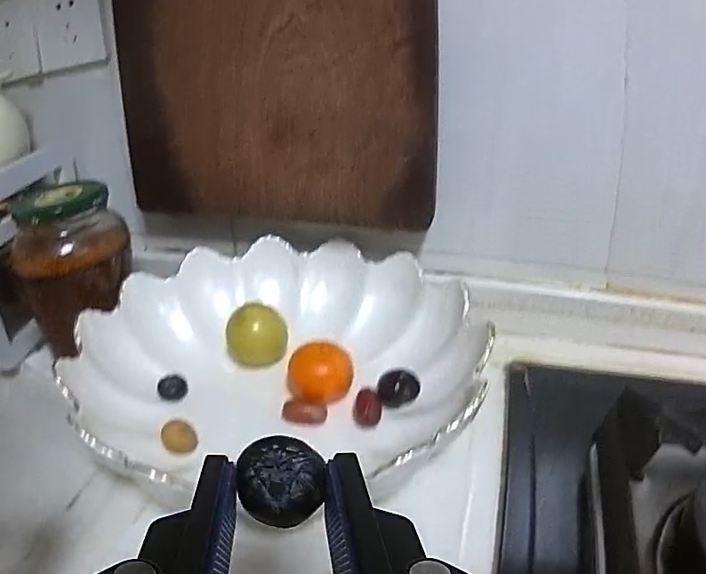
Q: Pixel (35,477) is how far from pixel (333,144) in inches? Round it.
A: 13 inches
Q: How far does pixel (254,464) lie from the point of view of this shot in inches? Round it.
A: 5 inches
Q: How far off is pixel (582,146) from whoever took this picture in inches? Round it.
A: 16 inches
